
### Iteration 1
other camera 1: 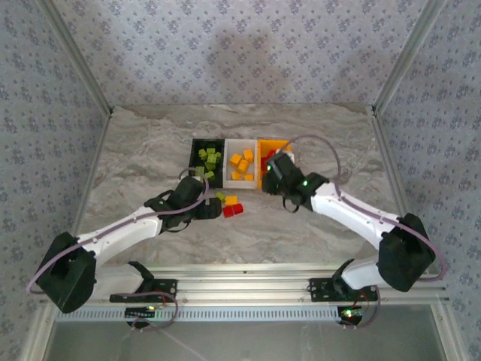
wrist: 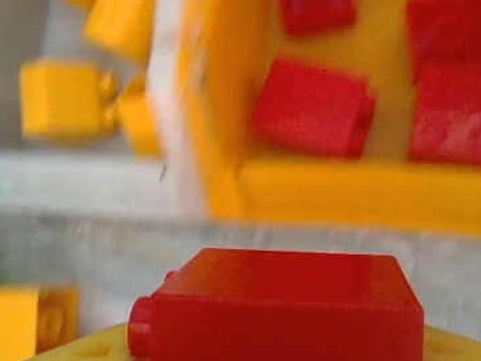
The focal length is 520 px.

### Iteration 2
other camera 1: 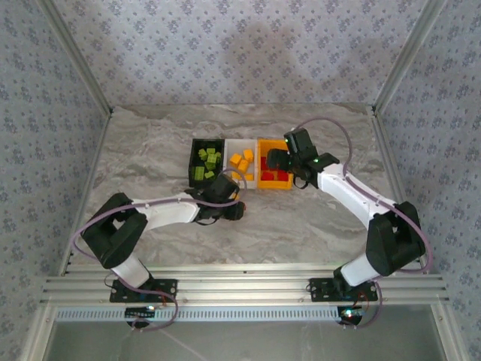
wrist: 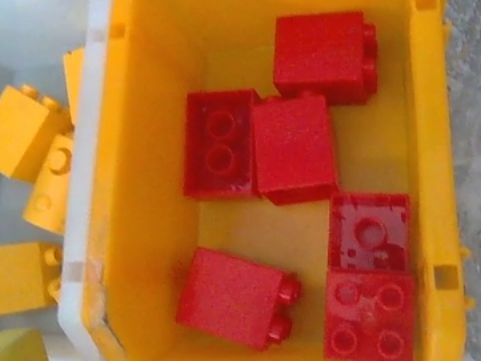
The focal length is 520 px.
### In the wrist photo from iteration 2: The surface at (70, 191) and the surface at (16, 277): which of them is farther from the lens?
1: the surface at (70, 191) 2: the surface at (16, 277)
2

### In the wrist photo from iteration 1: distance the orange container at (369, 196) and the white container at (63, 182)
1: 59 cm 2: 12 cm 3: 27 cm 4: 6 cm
2

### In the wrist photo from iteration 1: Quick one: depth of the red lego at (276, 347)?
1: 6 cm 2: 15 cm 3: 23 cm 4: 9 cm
1

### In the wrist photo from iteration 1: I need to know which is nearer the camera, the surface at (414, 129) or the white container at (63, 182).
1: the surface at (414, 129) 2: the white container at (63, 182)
1

